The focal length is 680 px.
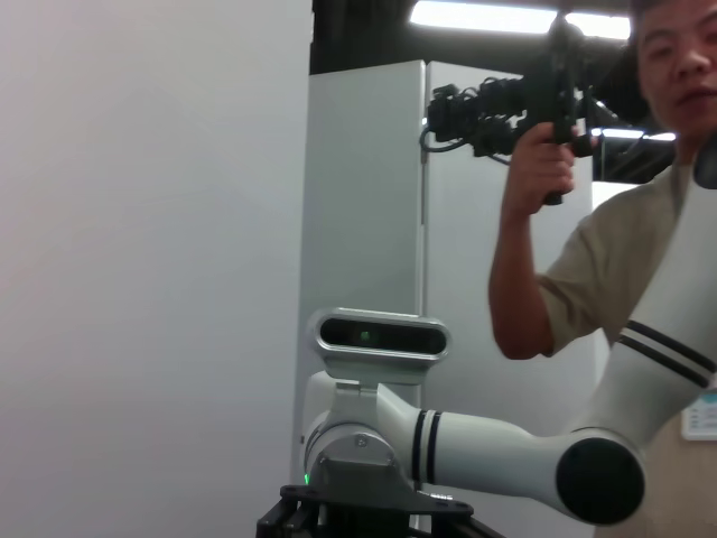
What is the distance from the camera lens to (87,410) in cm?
74.1

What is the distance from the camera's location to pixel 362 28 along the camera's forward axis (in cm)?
472.6

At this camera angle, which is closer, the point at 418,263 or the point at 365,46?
the point at 418,263

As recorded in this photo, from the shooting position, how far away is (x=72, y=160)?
2.654 feet

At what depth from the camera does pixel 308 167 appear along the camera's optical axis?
4.866 ft

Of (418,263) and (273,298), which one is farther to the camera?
(418,263)

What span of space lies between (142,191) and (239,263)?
142 millimetres

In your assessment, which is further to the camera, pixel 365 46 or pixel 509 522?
pixel 365 46

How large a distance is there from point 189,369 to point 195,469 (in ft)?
0.356

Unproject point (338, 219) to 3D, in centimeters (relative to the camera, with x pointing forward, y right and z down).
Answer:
(141.6, -2.5, -11.1)

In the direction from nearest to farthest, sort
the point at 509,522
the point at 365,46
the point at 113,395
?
the point at 113,395, the point at 509,522, the point at 365,46

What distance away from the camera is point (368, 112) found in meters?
1.475

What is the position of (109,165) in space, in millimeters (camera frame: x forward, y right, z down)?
(814, -286, -127)

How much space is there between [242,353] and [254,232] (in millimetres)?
148

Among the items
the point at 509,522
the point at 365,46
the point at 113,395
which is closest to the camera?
the point at 113,395

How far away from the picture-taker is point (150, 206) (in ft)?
2.654

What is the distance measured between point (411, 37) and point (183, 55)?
415.9cm

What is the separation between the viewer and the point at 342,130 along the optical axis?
148.3 centimetres

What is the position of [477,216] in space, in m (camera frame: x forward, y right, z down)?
(1.382, 0.257, -0.112)

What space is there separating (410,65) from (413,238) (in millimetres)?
400

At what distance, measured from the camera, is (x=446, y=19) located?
174.56 inches

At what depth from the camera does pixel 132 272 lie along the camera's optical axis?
2.574 feet

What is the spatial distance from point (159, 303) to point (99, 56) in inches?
12.73
